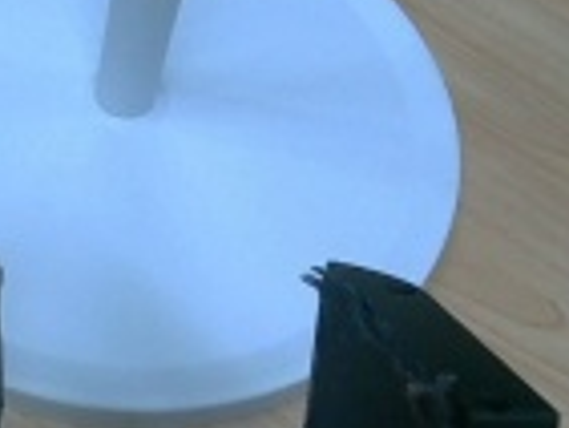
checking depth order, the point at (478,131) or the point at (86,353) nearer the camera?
the point at (86,353)
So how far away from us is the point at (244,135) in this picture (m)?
about 0.277 m
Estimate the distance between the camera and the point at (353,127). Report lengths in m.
about 0.289 m
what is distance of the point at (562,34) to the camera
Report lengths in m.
about 0.352 m
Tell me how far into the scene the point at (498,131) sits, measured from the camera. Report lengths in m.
about 0.318 m
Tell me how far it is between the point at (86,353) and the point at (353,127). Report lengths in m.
about 0.115 m
